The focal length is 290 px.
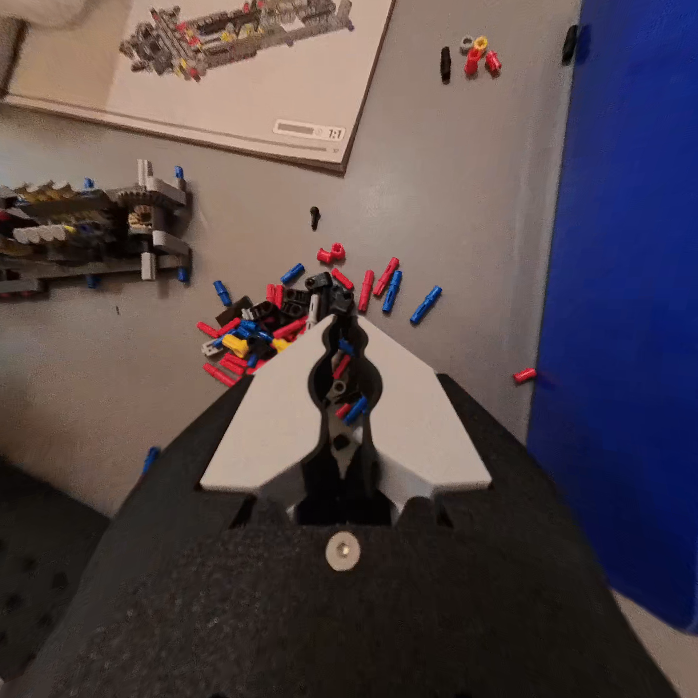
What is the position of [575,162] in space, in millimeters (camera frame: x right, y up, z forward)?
(109, 90, 141)

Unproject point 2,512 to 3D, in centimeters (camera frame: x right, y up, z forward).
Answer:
(-20.3, -9.6, 17.2)

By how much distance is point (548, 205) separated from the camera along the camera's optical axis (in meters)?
0.162

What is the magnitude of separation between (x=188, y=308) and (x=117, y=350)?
0.056 metres

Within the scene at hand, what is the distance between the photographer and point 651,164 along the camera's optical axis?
3.41 inches

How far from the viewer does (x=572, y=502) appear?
101 millimetres

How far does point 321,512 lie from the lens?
166 mm

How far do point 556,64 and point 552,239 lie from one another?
0.339 feet

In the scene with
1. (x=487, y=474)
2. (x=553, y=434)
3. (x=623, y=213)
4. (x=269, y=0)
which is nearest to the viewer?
(x=487, y=474)

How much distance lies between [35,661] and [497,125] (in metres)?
0.392

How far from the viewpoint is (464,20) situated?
6.86 inches

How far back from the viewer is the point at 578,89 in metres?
0.149

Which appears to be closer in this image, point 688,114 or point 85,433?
point 688,114

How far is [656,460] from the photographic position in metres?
0.069

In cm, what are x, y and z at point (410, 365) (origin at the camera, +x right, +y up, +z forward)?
(2.1, -0.6, 10.0)

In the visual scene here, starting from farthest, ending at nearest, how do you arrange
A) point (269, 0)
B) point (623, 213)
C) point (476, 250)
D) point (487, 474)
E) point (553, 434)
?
point (269, 0) → point (476, 250) → point (553, 434) → point (623, 213) → point (487, 474)

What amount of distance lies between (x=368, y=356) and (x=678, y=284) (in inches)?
3.23

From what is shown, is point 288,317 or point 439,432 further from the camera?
point 288,317

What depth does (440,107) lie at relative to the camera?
173 millimetres

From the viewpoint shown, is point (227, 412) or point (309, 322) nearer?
point (227, 412)

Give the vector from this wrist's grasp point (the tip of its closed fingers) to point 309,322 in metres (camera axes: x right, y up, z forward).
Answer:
(-0.022, 0.000, 0.013)

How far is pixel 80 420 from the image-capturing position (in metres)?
0.190

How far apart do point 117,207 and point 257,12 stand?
15.5 centimetres

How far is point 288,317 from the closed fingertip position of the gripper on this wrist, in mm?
40

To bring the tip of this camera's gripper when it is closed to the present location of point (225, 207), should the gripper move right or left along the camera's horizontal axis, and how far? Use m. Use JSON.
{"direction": "left", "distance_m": 0.078}

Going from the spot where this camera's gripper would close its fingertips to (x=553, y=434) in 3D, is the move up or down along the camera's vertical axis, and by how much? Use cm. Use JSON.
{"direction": "down", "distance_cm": 5.1}

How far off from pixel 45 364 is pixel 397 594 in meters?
0.261
